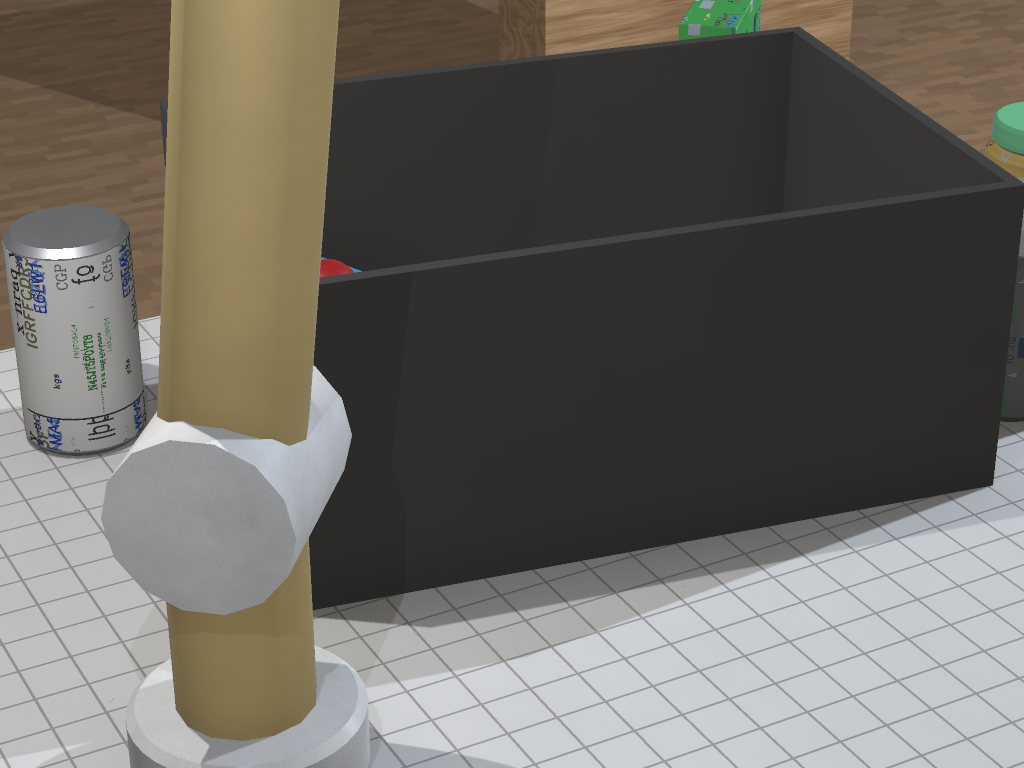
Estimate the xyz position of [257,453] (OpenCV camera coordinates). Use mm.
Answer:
(-96, 26, 835)

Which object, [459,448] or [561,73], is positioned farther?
[561,73]

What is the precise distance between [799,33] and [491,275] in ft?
1.205

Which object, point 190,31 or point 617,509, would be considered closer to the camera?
point 190,31

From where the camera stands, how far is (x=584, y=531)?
3.566ft

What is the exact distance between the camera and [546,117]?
1.264 metres

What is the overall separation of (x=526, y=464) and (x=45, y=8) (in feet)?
9.862

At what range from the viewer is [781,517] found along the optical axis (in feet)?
3.684

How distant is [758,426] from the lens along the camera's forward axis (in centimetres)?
109.3

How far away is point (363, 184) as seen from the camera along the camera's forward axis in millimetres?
1246

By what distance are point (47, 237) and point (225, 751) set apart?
359 millimetres

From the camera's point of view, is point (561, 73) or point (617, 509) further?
point (561, 73)

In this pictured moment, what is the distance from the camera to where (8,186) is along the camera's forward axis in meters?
3.135

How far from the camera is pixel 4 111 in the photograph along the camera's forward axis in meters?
3.406

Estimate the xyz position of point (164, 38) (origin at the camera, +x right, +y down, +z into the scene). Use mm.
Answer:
(-586, -582, 3716)

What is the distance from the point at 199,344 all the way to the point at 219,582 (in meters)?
0.097

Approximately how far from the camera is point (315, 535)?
1.038m
